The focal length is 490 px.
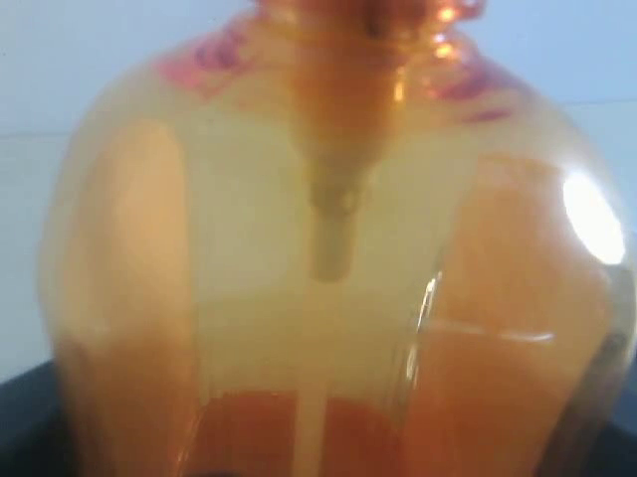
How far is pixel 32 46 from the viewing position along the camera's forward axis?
0.451 m

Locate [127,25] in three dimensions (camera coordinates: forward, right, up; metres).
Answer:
(0.465, -0.177, 0.180)

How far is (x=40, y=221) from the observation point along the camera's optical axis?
1.231 ft

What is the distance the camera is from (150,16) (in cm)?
46.7

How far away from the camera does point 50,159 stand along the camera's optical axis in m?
0.454

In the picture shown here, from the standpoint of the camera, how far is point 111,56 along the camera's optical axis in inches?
18.75

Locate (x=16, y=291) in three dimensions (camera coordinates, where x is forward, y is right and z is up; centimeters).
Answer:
(31.1, -18.8, -4.7)

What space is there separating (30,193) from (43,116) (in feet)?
0.391

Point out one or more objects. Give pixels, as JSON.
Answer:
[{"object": "bottle", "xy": [328, 247]}]

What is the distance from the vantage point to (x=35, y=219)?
1.236 ft

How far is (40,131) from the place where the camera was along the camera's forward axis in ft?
1.624

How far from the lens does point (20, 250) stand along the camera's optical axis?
0.344 meters

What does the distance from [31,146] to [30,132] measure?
0.028 metres
